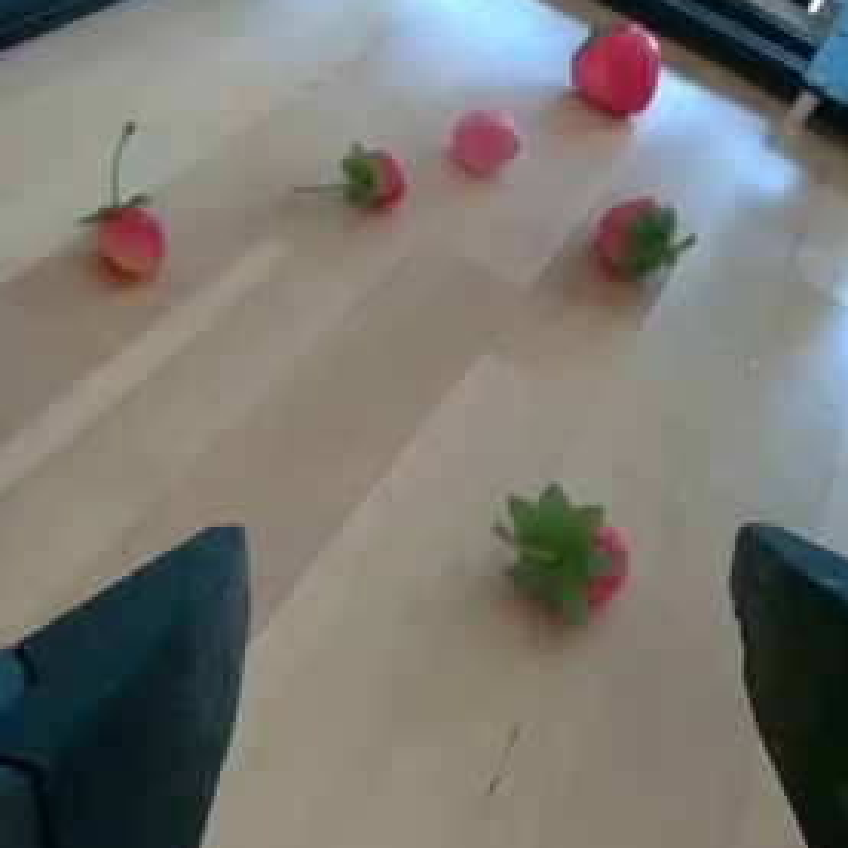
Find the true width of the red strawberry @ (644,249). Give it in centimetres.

3.6 cm

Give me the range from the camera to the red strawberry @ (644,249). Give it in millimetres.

429 mm

